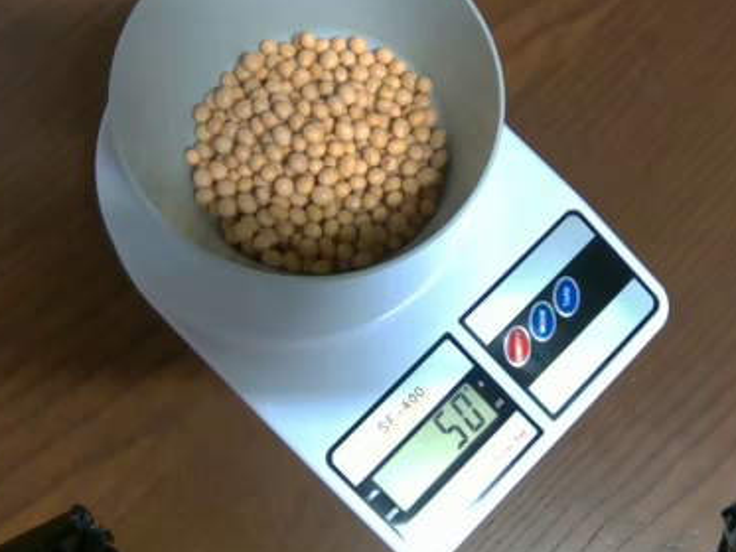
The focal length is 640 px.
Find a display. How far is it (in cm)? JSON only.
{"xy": [464, 416], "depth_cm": 24.9}
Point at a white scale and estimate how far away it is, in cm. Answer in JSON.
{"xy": [421, 399], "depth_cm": 24.7}
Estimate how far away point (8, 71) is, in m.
0.275
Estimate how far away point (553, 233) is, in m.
0.261
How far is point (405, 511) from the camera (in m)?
0.242
